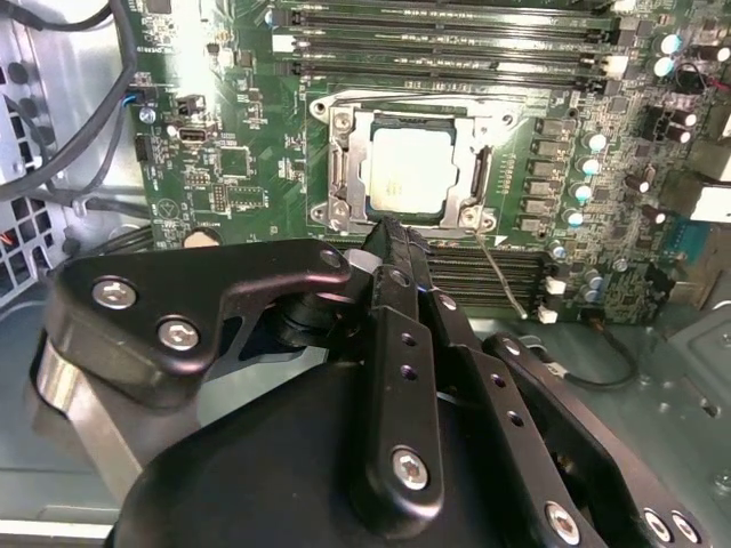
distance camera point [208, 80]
0.220 m or so.

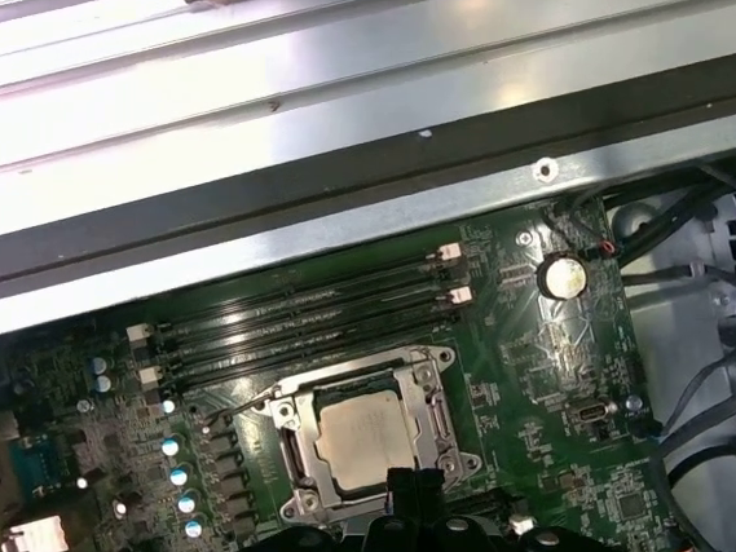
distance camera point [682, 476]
0.256 m or so.

